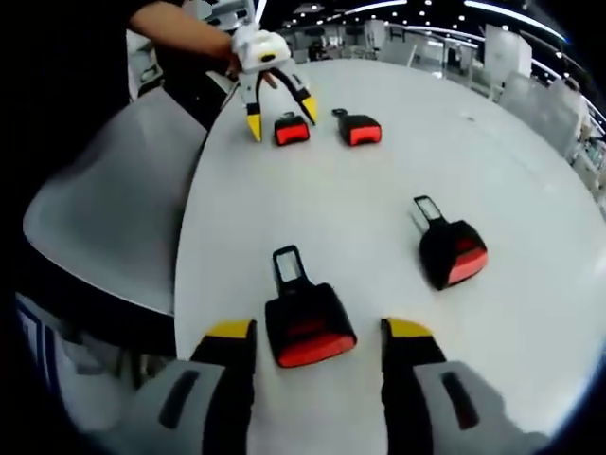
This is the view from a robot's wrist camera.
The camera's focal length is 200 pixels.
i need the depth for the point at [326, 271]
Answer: 6.0 inches
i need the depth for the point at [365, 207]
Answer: 7.3 inches
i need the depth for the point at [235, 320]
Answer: 5.4 inches
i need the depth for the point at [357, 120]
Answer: 9.5 inches
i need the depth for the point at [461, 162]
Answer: 8.4 inches
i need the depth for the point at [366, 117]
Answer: 9.9 inches
